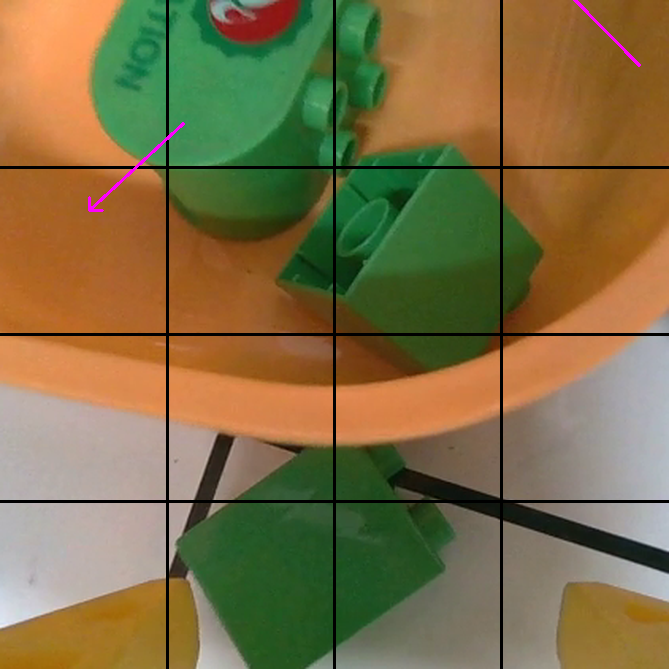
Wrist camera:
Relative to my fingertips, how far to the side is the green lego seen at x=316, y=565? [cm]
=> 1.1 centimeters left
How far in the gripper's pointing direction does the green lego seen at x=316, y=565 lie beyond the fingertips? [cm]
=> 1.6 centimeters
